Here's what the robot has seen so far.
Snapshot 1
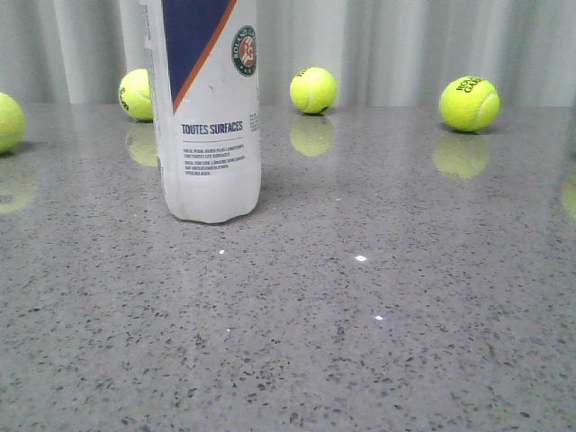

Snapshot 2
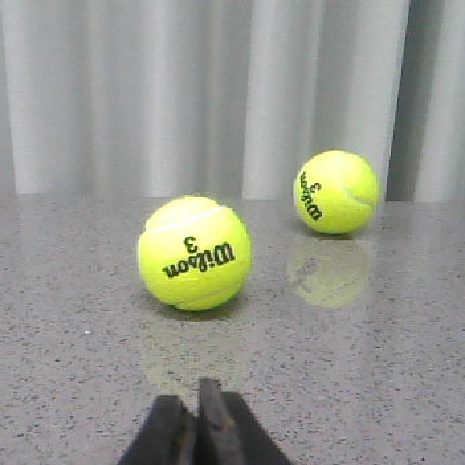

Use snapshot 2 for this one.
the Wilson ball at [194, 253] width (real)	0.068 m.
